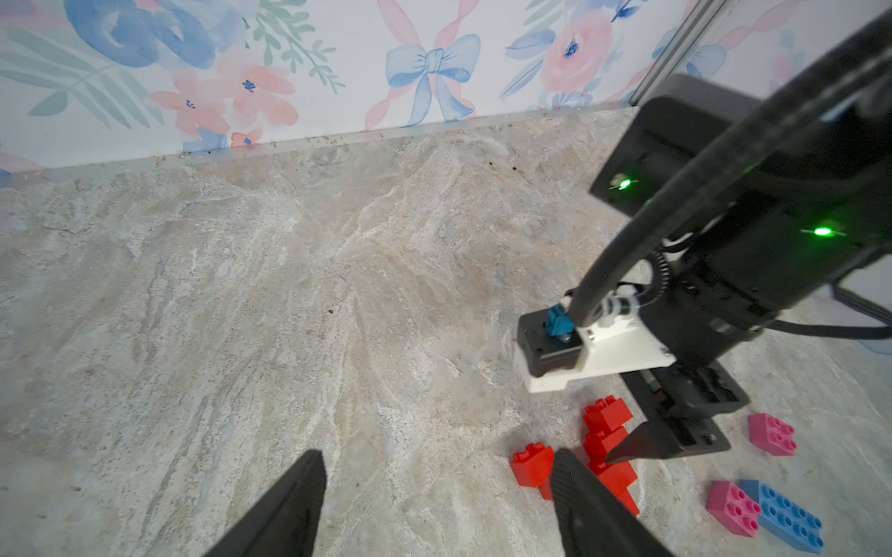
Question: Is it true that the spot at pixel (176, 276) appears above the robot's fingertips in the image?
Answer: Yes.

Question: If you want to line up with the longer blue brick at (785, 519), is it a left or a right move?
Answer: Right.

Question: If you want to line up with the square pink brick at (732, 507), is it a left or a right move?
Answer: Right.

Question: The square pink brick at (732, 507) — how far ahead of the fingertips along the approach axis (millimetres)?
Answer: 114 millimetres.

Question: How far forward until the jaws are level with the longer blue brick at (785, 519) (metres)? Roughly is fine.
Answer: 0.11 metres.

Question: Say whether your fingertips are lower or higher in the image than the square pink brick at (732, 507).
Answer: Higher.

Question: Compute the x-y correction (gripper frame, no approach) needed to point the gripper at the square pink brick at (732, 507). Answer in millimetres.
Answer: 283 millimetres to the right; 228 millimetres down.

